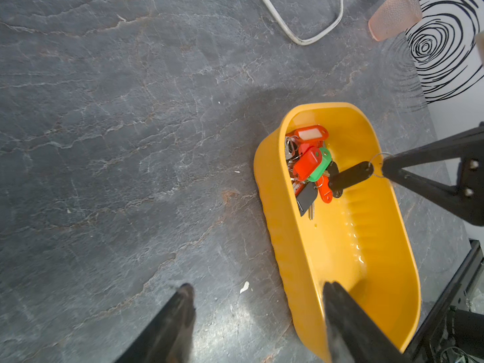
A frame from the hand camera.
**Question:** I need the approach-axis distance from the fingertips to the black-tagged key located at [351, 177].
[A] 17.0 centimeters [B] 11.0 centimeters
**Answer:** [A]

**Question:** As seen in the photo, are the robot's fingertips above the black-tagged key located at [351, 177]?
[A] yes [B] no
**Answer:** [B]

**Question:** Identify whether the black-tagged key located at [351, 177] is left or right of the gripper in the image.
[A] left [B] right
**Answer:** [B]

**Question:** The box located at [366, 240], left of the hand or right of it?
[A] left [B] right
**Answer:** [B]

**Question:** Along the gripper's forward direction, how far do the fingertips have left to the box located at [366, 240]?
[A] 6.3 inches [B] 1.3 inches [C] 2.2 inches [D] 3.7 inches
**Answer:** [A]

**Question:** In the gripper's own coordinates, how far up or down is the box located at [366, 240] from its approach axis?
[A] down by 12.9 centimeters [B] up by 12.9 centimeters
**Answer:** [A]

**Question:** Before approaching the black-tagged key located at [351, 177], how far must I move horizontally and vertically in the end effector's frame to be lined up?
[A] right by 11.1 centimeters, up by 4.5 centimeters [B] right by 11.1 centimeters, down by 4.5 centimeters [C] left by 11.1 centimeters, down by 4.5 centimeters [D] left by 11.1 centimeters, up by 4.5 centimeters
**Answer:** [B]

